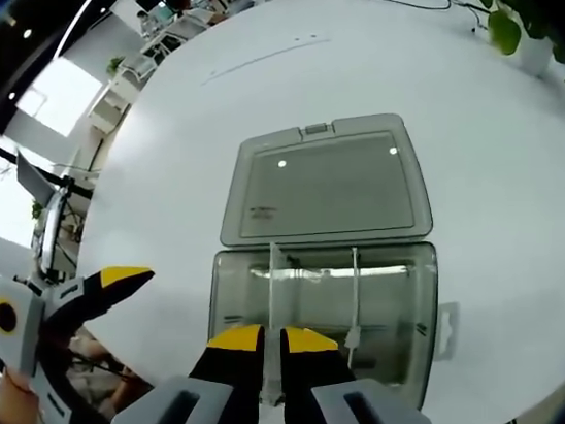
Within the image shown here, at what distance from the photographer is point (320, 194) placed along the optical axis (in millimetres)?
172

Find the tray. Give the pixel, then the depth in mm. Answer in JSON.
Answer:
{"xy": [396, 369], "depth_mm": 119}

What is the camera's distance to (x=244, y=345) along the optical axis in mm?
82

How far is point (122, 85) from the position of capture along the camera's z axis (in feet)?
7.79

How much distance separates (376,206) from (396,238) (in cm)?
3.3

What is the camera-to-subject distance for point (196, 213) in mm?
255

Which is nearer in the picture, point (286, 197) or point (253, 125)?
point (286, 197)

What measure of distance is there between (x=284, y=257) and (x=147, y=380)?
28.5 centimetres

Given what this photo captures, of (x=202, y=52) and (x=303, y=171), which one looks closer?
(x=303, y=171)

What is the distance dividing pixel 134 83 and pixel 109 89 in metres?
0.54

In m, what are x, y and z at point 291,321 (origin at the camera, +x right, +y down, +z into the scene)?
(0.008, 0.089, 0.163)

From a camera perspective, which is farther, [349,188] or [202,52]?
[202,52]

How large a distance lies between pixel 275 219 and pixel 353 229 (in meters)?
0.06

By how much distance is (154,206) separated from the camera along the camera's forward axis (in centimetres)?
30.3

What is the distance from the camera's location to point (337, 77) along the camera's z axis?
0.25 meters

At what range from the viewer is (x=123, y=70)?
7.205 feet

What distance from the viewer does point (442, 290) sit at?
0.421ft

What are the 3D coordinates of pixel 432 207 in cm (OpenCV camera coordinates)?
(12.7, -0.6, 15.4)
